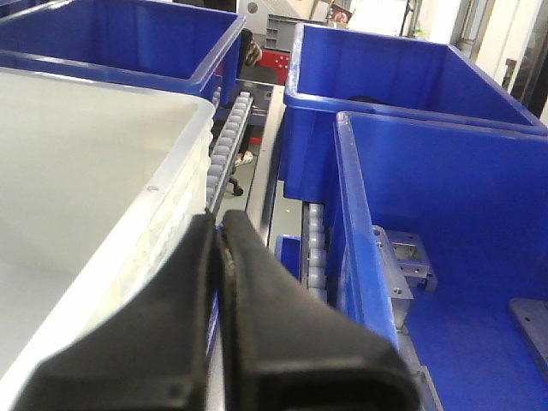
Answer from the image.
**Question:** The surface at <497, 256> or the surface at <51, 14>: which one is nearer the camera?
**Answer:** the surface at <497, 256>

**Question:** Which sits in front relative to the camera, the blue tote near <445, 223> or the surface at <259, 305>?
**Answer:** the surface at <259, 305>

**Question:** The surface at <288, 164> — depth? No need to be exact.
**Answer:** 61 cm

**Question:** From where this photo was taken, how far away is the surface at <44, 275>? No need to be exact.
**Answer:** 42 cm

